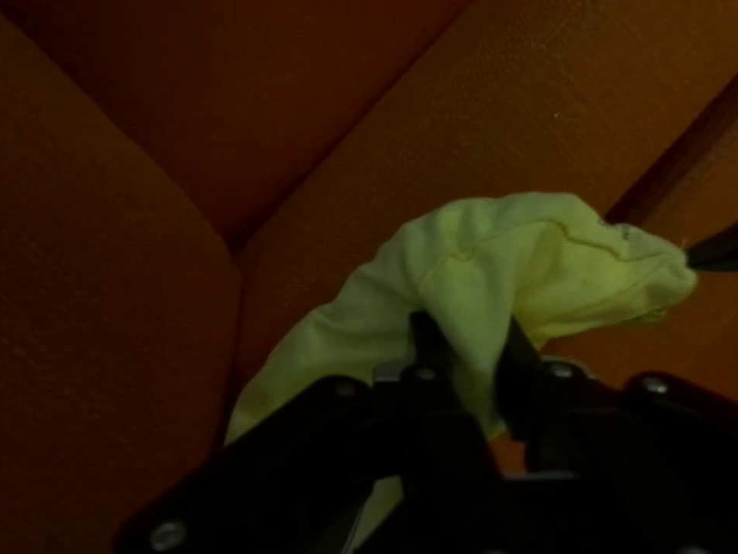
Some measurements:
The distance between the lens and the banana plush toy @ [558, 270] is 6.5 in.
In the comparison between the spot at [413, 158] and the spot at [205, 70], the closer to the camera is the spot at [413, 158].
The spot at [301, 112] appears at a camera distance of 15.8 in.
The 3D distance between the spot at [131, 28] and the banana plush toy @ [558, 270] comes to 12.7 in.
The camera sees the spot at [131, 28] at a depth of 14.1 in.
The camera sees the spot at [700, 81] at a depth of 9.9 in.
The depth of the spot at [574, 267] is 6.5 in.
